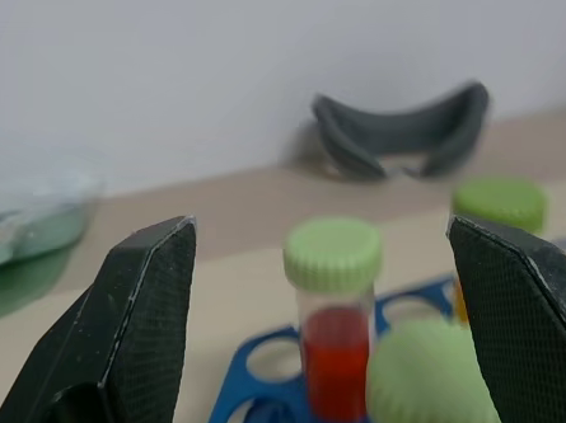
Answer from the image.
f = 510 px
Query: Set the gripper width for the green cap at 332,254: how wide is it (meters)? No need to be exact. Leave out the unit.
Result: 0.03
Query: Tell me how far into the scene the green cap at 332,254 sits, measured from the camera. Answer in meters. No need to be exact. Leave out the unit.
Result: 0.17
